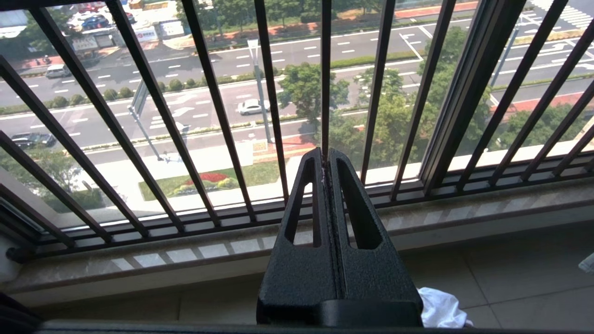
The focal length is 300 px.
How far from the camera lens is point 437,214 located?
44.97 inches

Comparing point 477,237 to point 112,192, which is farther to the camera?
point 477,237

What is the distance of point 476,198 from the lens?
117.4cm

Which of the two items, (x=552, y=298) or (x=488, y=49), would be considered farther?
(x=552, y=298)

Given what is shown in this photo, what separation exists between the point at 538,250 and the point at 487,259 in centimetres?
23.3

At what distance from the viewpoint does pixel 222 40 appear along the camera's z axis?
660 mm

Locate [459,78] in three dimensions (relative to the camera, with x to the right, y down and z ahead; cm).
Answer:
(44.0, -24.5, 80.5)

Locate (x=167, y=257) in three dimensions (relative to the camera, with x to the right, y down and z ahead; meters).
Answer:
(-0.474, 0.327, 1.105)

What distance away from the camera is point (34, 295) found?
1.113 meters

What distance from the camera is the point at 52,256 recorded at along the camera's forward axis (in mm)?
1107

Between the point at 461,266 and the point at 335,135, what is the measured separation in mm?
879

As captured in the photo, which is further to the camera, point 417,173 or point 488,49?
point 417,173

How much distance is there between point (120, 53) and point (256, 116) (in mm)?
340

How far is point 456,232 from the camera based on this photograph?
122.0 cm

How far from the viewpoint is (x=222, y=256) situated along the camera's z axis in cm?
109.6

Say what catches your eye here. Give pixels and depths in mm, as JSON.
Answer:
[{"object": "balcony railing", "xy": [218, 104], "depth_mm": 759}]

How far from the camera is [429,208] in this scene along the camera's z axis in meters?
1.159

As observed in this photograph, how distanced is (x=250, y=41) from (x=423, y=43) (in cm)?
41.3
